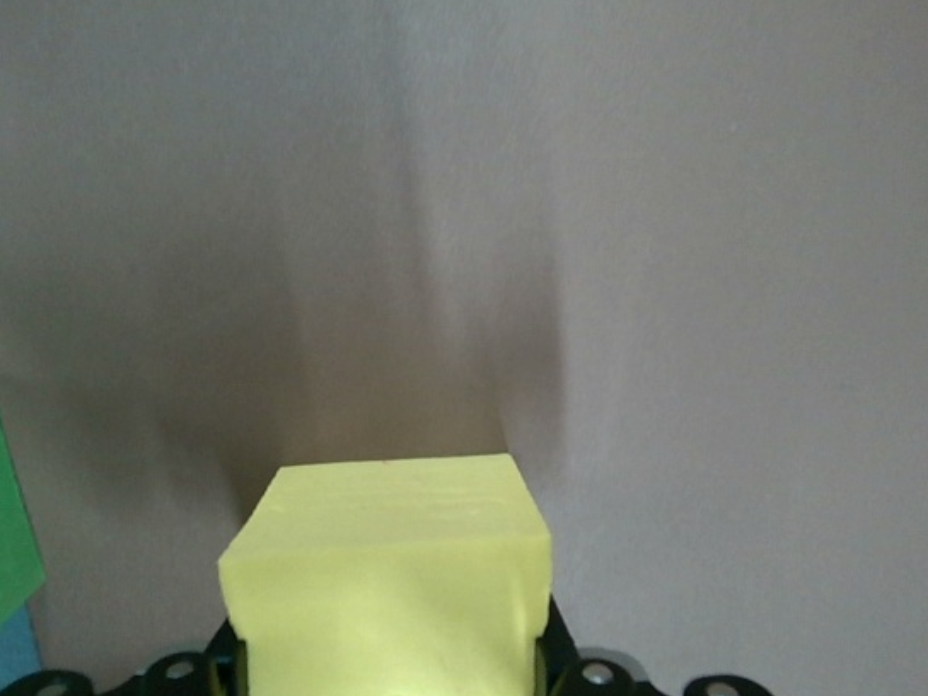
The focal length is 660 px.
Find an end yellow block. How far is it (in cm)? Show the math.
Location: (386, 585)
Endpoints: (231, 620), (545, 620)
Apparent size = 545 - 231 = 314 px
Physical size ≈ 6.1 cm
Depth = focal length · physical size / apparent size = 660 · 6.1 / 314 = 12.8 cm
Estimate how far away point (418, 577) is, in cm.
12.7
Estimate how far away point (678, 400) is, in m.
0.178
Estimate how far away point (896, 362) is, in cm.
18.0
